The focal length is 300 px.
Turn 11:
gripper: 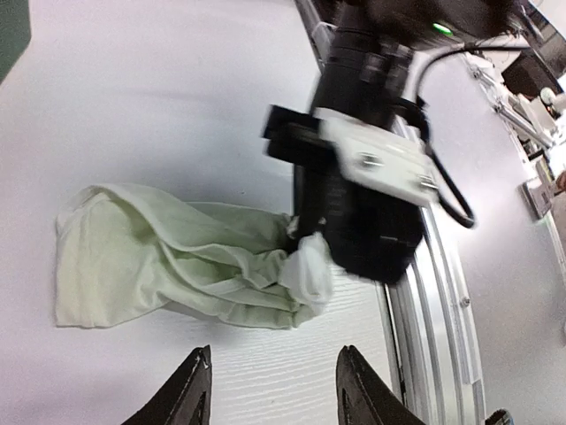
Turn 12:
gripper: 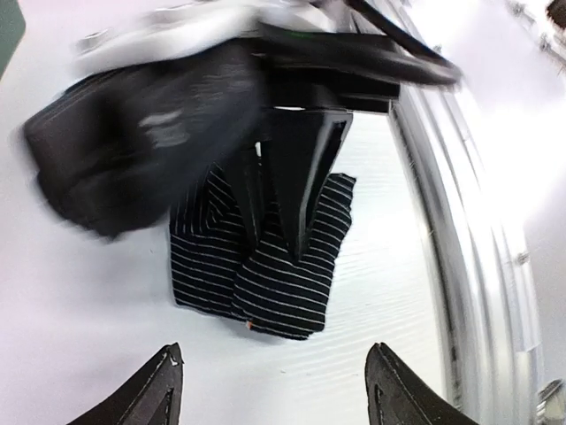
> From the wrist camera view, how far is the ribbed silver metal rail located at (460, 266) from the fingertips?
178 mm.
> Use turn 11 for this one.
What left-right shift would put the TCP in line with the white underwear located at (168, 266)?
Left by 68 mm.
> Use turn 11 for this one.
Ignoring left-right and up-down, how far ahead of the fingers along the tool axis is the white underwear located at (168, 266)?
89 mm.
